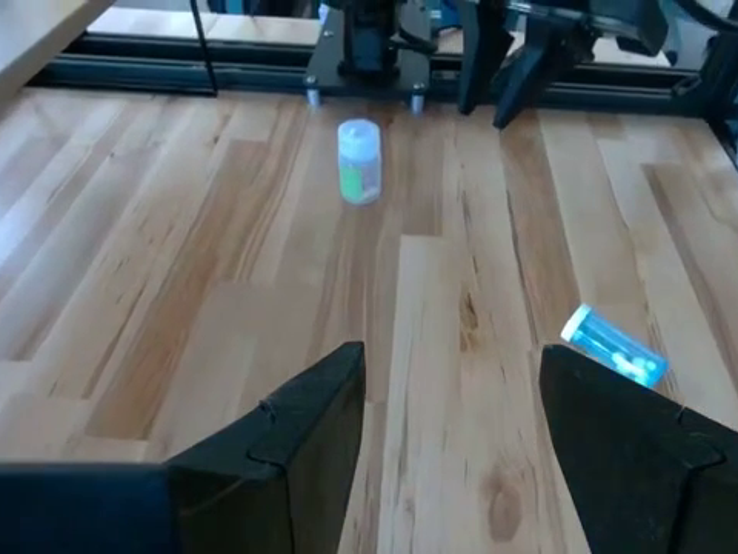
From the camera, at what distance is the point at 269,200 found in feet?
1.362

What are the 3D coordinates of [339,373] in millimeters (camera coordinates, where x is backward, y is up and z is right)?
(-88, -17, -5)

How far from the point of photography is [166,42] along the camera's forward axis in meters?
0.555

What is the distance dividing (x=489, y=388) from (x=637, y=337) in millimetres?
111

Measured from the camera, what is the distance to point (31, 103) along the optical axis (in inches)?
20.43

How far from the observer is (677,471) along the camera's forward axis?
0.189ft

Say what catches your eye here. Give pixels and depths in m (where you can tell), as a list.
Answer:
- blue bottle [614, 348]: 0.296 m
- clear bottle [360, 160]

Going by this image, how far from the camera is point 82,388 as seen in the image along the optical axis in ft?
1.011

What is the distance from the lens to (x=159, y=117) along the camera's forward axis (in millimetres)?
500

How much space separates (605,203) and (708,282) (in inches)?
4.04

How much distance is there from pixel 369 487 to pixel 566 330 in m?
0.155

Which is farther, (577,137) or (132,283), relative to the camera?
(577,137)

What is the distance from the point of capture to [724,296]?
336mm

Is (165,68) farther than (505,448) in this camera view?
Yes

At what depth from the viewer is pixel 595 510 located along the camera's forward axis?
0.078 metres

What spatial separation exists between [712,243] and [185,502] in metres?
0.442

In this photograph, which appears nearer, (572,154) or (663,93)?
(572,154)

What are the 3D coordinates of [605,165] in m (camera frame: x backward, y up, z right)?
(-0.439, 0.102, 0.217)
